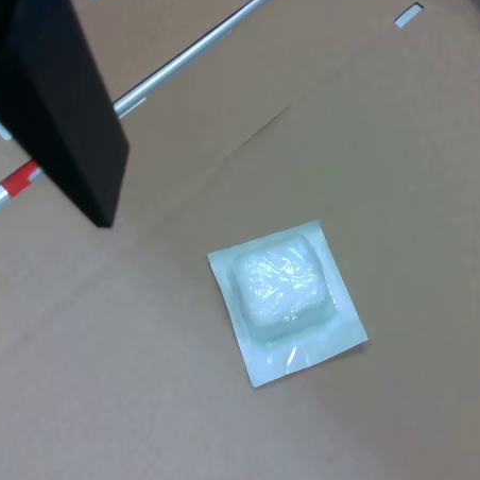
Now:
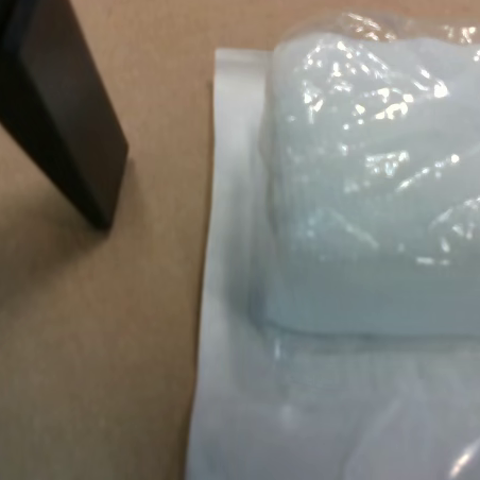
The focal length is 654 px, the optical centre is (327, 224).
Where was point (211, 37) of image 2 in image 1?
[200, 242]
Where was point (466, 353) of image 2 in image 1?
[308, 328]
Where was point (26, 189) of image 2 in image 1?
[173, 322]
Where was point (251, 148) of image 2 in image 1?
[231, 285]
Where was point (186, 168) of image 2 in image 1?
[214, 297]
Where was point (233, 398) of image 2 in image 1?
[254, 361]
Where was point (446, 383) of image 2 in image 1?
[305, 338]
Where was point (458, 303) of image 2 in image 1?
[301, 322]
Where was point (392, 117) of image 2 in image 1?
[271, 285]
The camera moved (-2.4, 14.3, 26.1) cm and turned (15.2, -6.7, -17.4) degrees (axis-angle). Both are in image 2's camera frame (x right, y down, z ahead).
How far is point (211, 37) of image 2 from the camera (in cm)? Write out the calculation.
Same point in image 1: (200, 242)
Lens distortion: small
Corrected for the turn = (200, 242) rotated by (-15.2, 6.7, 17.4) degrees = (248, 388)
Disparity in y = 388 − 37 = 351 px
Pixels from centre = 388 − 224 = 164 px
Depth = (focal length × move down − pixels from centre × move ahead) / disparity = (654 × 14.3 − 164 × 26.1) / 351 = (9352.2 − 4280.4) / 351 = 5071.8 / 351 = 14.4 cm
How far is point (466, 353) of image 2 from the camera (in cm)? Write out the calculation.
Same point in image 1: (308, 328)
Lens distortion: small
Corrected for the turn = (308, 328) rotated by (-15.2, 6.7, 17.4) degrees = (325, 516)
Disparity in y = 516 − 353 = 163 px
Pixels from centre = 516 − 224 = 292 px
Depth = (focal length × move down − pixels from centre × move ahead) / disparity = (654 × 14.3 − 292 × 26.1) / 163 = (9352.2 − 7621.2) / 163 = 1731 / 163 = 10.6 cm
